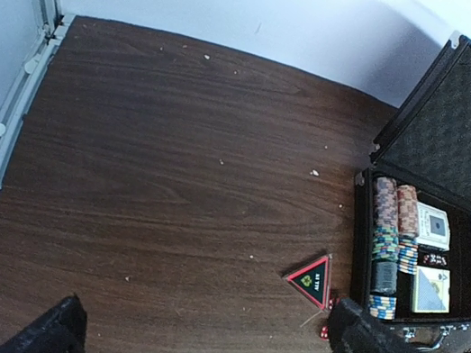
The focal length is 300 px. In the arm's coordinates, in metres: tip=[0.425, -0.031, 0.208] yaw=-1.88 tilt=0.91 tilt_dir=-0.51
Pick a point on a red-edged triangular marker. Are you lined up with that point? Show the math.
Red-edged triangular marker: pixel (311, 279)
Where the gripper would land if it went straight down: (155, 305)
Error right in the image ~ 0.171 m
Error up in the image ~ 0.026 m
Image right, in the arm's axes = (cos(yaw), sin(yaw)) = (cos(-1.88), sin(-1.88)) = (-0.304, -0.953)
Image up, in the arm's axes = (-sin(yaw), cos(yaw)) = (0.953, -0.304)
Move = error right * image right + error up * image up = 0.171 * (-0.304, -0.953) + 0.026 * (0.953, -0.304) = (-0.027, -0.171) m
Target = tip + move = (0.425, -0.031) + (-0.027, -0.171) = (0.398, -0.202) m
Length of the move = sqrt((-0.027)**2 + (-0.171)**2) = 0.173 m
Lined up (within 0.02 m)? 0.173 >= 0.02, so no
